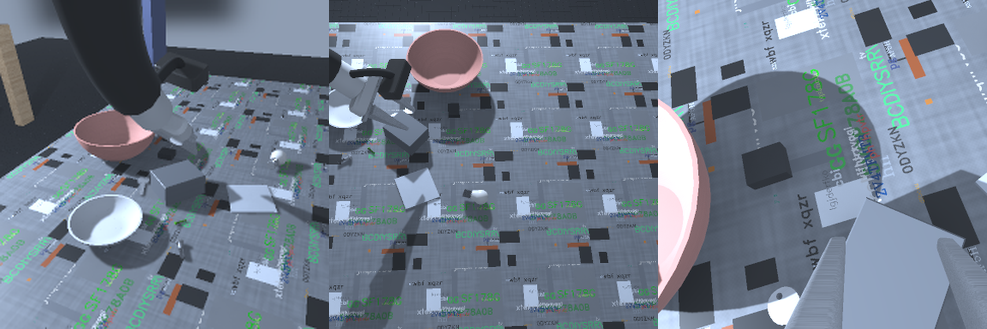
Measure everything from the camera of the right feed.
How big is the sideways gap from the hand to the key, and which way? Answer in a sentence. The left/right gap between the gripper fingers and the key measures 0.059 m to the left.
How big is the sideways gap from the hand to the block located at <894, 271>, and which way? Answer in a sentence. The left/right gap between the gripper fingers and the block located at <894, 271> measures 0.005 m to the right.
how much further forward from the fingertips to the block located at <894, 271>
Answer in a sentence. Along the gripper's pointing direction, the block located at <894, 271> lies ahead of the fingertips by 0.023 m.
